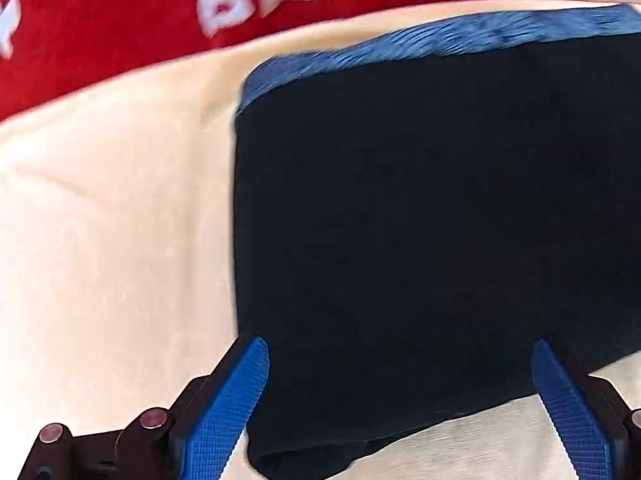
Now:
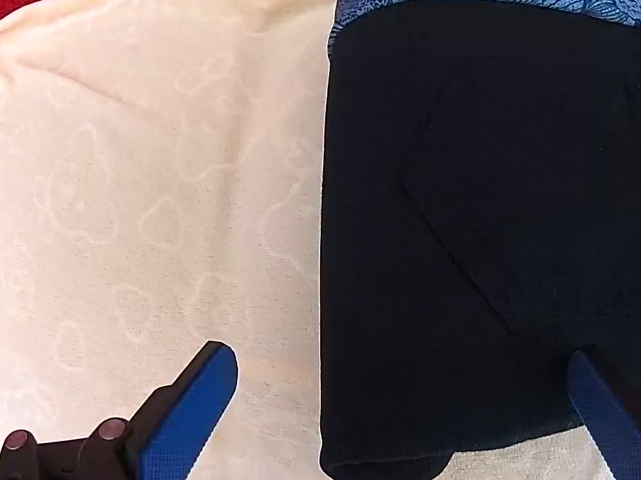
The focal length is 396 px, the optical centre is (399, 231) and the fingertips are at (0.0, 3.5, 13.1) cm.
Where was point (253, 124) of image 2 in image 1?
[203, 205]
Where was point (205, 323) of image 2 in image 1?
[181, 373]
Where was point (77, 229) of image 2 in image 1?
[73, 306]
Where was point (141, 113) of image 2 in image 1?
[114, 206]
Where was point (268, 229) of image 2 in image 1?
[223, 289]
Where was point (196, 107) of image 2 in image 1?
[157, 197]
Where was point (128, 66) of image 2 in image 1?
[99, 168]
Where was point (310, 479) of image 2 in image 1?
out of view
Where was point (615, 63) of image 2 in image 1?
[465, 91]
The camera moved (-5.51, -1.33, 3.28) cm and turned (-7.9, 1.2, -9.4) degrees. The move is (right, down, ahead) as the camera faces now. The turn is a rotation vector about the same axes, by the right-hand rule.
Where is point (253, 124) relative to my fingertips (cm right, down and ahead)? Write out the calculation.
Match in image 1: (203, 205)
Lens distortion: too large to triangulate
Depth by eye ≈ 22.4 cm
Right of the camera ≈ -8.9 cm
Down from the camera ≈ -6.6 cm
Offset = (right, down, depth) − fingertips = (-8.9, -6.6, 22.4) − (0.0, 3.5, 13.1) = (-8.9, -10.1, 9.3) cm
Between the fingers? no
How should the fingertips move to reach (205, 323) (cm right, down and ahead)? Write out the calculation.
Match in image 1: (181, 373)
Lens distortion: too large to triangulate
Depth by eye ≈ 20.2 cm
Right of the camera ≈ -11.1 cm
Down from the camera ≈ 5.2 cm
Offset = (right, down, depth) − fingertips = (-11.1, 5.2, 20.2) − (0.0, 3.5, 13.1) = (-11.1, 1.7, 7.1) cm
Between the fingers? no
